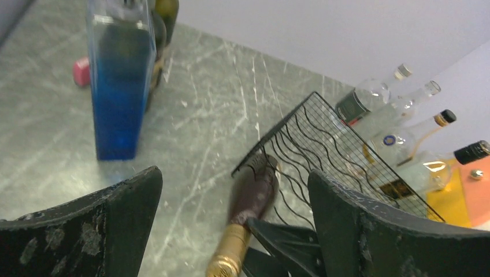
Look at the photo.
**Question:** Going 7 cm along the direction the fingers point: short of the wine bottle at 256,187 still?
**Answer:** yes

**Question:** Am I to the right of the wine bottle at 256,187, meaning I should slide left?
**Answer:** no

